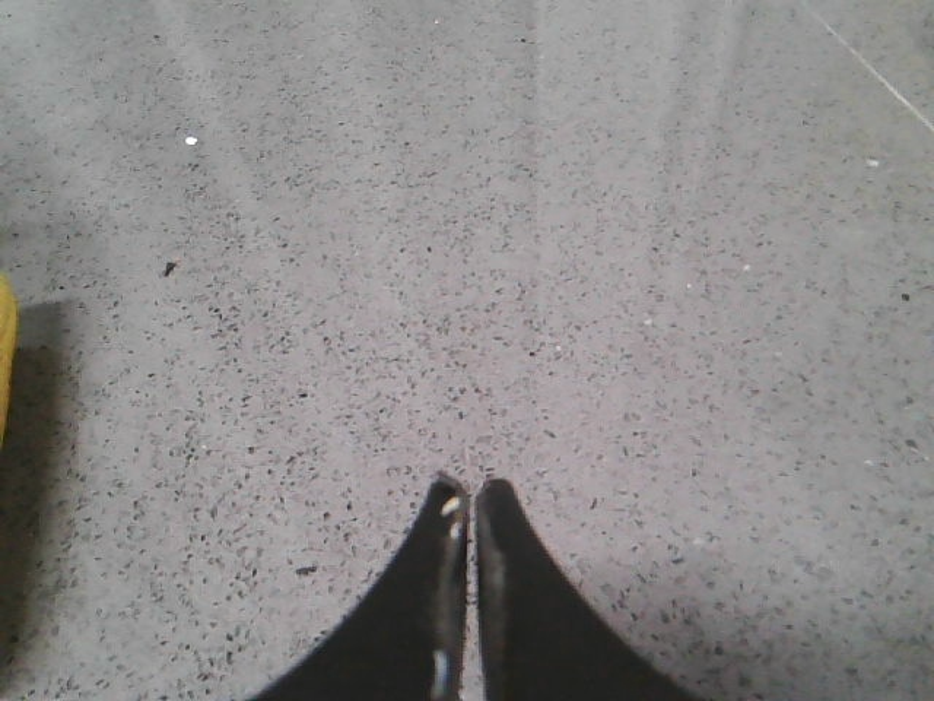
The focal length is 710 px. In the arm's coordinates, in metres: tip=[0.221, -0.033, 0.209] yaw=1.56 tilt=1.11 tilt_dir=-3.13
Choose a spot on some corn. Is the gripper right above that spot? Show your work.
Corn: pixel (5, 352)
Where the gripper would land: below the image
Error right in the image ≈ -0.163 m
Error up in the image ≈ 0.113 m
Image right, in the arm's axes = (cos(yaw), sin(yaw)) = (cos(1.56), sin(1.56)) = (0.011, 1.000)
Image up, in the arm's axes = (-sin(yaw), cos(yaw)) = (-1.000, 0.011)
Move = error right · image right + error up · image up = -0.163 · (0.011, 1.000) + 0.113 · (-1.000, 0.011) = (-0.115, -0.162) m
New position = tip + move = (0.221, -0.033) + (-0.115, -0.162) = (0.106, -0.195) m
Distance to move = √((-0.115)² + (-0.162)²) = 0.199 m
Lined up (within 0.02 m)? 0.199 ≥ 0.02, so no
